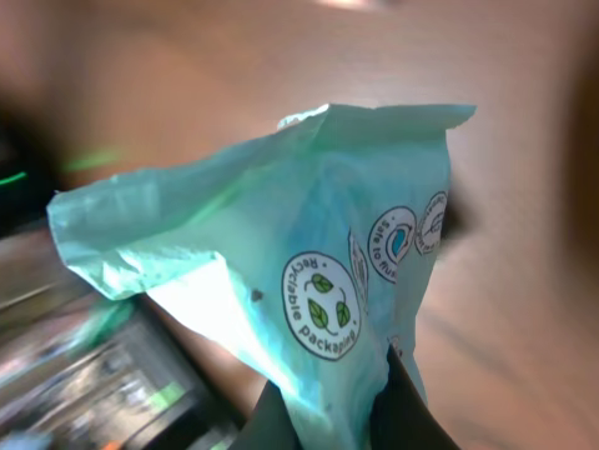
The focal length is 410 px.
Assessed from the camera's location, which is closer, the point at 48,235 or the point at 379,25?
the point at 379,25

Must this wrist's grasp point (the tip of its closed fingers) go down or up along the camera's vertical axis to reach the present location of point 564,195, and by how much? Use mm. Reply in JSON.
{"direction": "up", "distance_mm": 45}

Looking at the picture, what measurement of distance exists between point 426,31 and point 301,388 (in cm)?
14.4

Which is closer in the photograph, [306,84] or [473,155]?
[473,155]

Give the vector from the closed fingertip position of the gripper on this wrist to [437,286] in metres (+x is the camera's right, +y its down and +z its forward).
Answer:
(0.060, -0.005, 0.093)

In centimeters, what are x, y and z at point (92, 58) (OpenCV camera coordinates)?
(-14.1, -11.4, 28.4)

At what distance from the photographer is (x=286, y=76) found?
0.20 metres

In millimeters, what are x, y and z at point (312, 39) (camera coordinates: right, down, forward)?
(6, -85, 184)

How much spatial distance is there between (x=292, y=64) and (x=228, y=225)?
0.14 metres

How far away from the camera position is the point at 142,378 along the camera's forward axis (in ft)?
1.20

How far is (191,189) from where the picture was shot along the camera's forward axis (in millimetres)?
77

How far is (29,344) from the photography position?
0.35 m

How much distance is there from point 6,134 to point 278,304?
420mm

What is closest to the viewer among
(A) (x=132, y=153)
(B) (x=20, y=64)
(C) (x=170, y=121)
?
(C) (x=170, y=121)

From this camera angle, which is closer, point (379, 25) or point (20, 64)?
point (379, 25)

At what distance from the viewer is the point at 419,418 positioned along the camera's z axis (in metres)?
0.06

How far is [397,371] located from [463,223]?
0.372 ft

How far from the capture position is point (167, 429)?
1.183 feet

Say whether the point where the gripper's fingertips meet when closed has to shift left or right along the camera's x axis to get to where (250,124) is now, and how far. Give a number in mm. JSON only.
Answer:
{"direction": "left", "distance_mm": 32}

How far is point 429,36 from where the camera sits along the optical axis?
6.05 inches

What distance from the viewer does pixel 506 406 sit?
0.19m

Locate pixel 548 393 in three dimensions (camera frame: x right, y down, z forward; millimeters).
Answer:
(111, 75, 173)

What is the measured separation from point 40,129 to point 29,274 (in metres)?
0.12

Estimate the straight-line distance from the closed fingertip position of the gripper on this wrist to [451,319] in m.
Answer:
0.12

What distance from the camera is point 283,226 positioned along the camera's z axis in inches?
2.87

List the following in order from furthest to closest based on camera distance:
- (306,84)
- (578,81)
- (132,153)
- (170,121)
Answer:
(132,153)
(170,121)
(306,84)
(578,81)

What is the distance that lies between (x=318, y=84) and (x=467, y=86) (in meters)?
0.07
